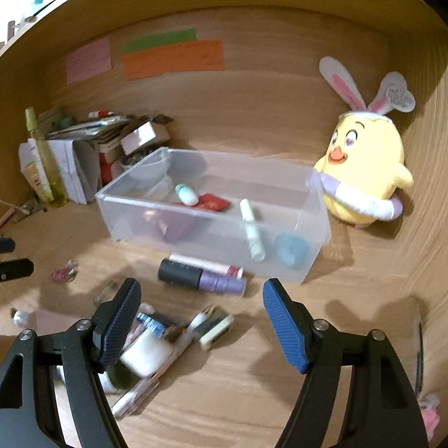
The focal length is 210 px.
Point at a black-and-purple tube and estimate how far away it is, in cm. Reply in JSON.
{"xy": [201, 277], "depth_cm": 20.5}
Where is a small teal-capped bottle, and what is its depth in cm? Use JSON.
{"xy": [186, 194], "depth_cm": 32.8}
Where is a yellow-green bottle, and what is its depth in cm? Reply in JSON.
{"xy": [48, 172], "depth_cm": 32.9}
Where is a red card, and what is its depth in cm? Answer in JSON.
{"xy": [213, 202], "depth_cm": 32.8}
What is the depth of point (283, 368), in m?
0.14
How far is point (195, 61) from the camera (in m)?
0.30
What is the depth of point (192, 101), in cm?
35.8
